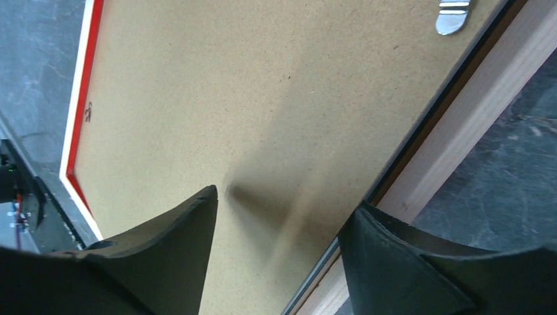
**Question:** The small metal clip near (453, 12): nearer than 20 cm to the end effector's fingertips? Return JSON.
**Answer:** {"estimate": true}

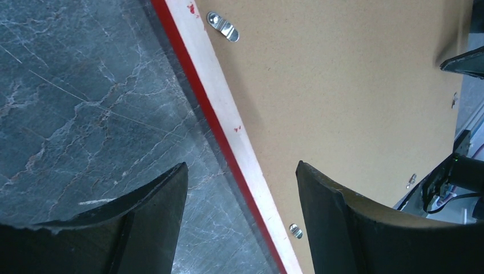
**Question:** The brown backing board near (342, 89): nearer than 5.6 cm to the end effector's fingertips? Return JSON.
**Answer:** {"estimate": false}

